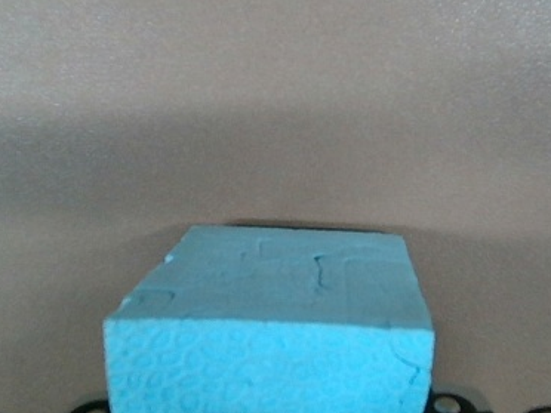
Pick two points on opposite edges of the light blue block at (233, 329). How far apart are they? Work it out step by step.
True span ≈ 5.8 cm
Edges: (104, 330), (431, 328)
Apparent span = sqrt((431 - 104)^2 + (330 - 328)^2) = 327 px
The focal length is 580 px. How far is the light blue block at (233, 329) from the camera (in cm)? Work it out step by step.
Distance from the camera = focal length * true span / apparent span = 580 * 5.8 / 327 = 10.3 cm
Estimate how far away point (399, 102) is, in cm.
16.6
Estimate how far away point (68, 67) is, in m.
0.168
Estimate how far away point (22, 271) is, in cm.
17.5
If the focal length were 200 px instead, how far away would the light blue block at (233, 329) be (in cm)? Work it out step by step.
Distance from the camera = focal length * true span / apparent span = 200 * 5.8 / 327 = 3.5 cm
